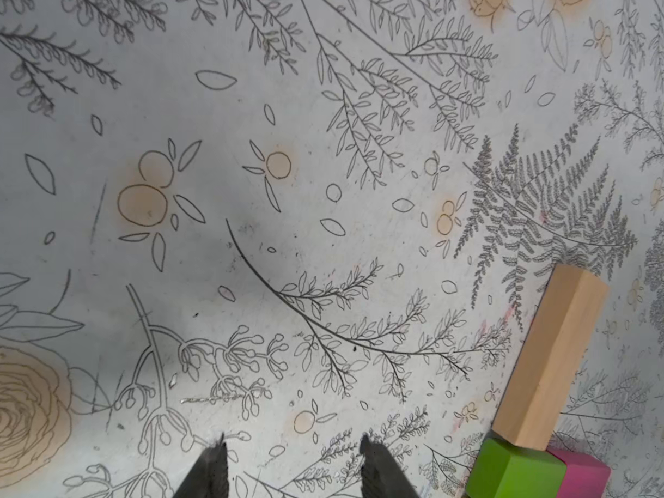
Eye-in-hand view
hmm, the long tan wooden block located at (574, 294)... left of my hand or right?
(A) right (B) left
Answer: A
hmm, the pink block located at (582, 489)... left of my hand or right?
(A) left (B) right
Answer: B
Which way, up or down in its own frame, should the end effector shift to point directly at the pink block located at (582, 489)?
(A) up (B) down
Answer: B
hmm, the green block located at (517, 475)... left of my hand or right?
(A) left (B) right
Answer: B
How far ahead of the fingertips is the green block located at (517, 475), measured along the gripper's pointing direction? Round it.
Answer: 5 centimeters.
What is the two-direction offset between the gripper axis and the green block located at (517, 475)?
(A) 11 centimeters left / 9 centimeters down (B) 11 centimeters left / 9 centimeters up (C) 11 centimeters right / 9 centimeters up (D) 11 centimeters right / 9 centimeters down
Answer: D
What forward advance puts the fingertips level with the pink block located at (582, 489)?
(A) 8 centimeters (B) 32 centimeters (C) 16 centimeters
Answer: A
